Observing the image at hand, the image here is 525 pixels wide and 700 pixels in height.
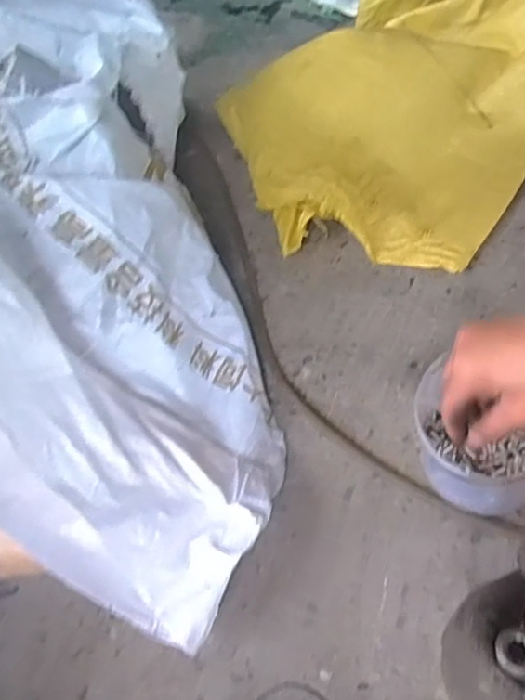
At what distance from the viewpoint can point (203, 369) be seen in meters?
0.61

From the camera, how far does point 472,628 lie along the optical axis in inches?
10.73

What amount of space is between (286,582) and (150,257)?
306mm

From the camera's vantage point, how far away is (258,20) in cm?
109.0

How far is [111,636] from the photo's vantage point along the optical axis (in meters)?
0.55

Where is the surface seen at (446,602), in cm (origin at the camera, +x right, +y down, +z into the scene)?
(14.7, 19.4, 49.2)

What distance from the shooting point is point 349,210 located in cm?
65.5

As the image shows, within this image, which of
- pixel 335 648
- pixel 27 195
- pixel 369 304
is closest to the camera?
pixel 335 648

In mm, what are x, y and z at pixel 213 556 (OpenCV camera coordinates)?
(-32, 151, 497)

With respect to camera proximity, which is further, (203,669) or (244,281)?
(244,281)

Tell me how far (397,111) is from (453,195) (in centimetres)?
14.0

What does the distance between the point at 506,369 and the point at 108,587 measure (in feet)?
1.12

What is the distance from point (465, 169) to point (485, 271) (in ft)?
0.53

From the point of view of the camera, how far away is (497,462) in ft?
1.69

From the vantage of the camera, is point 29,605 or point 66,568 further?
point 29,605

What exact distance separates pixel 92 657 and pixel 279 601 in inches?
5.99

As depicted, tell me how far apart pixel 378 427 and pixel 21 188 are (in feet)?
1.25

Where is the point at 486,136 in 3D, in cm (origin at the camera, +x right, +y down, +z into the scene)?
(28.8, -27.6, 73.3)

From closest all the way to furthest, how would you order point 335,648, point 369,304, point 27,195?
point 335,648 < point 27,195 < point 369,304

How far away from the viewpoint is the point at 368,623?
49.8 centimetres

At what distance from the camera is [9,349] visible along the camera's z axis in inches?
19.41

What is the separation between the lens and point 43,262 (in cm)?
56.2

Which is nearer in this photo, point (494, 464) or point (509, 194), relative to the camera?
point (494, 464)
